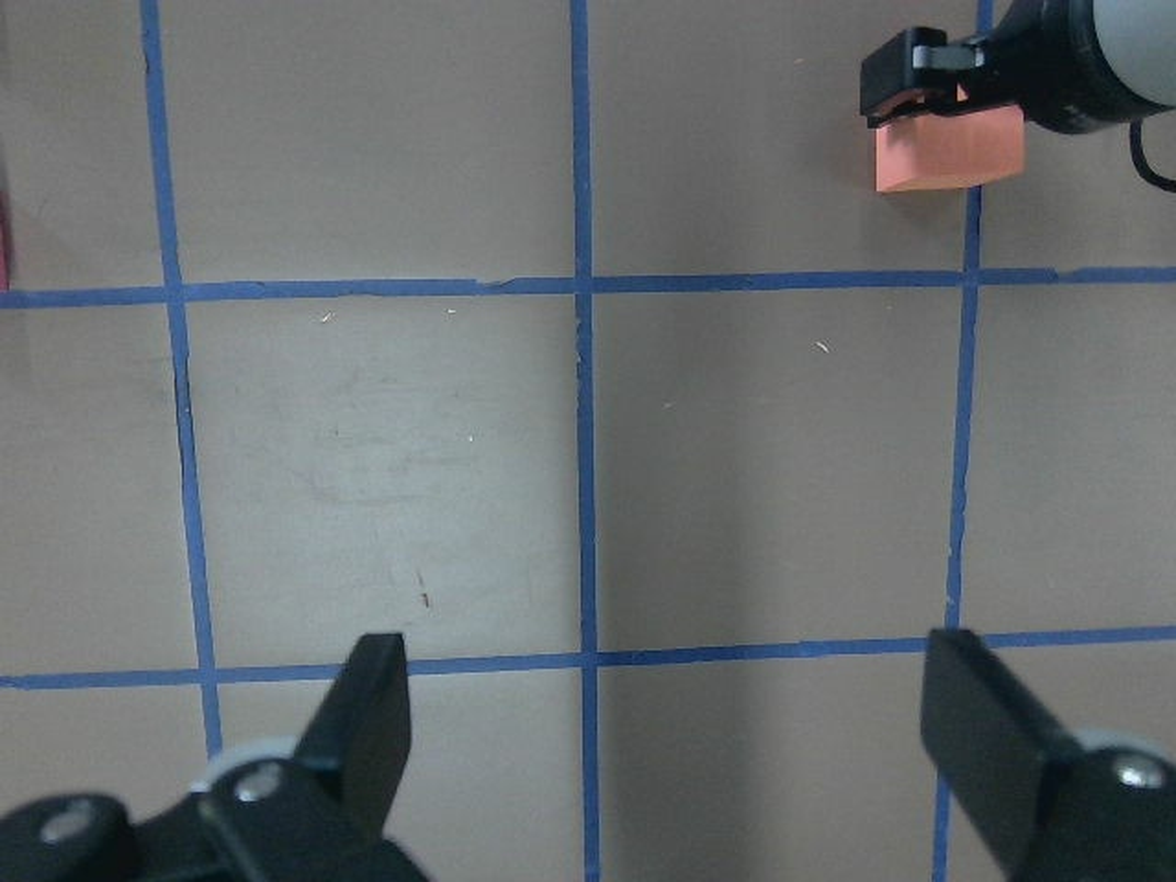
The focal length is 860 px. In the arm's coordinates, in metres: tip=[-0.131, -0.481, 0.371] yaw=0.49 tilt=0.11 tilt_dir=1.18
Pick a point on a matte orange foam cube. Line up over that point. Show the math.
Matte orange foam cube: at (978, 147)
Where the gripper would land: (583, 419)
Offset right in the image: about 0.210 m
Offset up in the image: about 0.147 m
Image right, in the arm's axes = (cos(yaw), sin(yaw)) = (cos(0.49), sin(0.49)) = (0.882, 0.471)
Image up, in the arm's axes = (-sin(yaw), cos(yaw)) = (-0.471, 0.882)
Move = offset right * image right + offset up * image up = 0.210 * (0.882, 0.471) + 0.147 * (-0.471, 0.882) = (0.116, 0.229) m
Goal = tip + move = (-0.131, -0.481) + (0.116, 0.229) = (-0.015, -0.252) m
Distance to move = sqrt(0.116^2 + 0.229^2) = 0.257 m
Lined up before the move (within 0.02 m)? 0.257 >= 0.02, so no
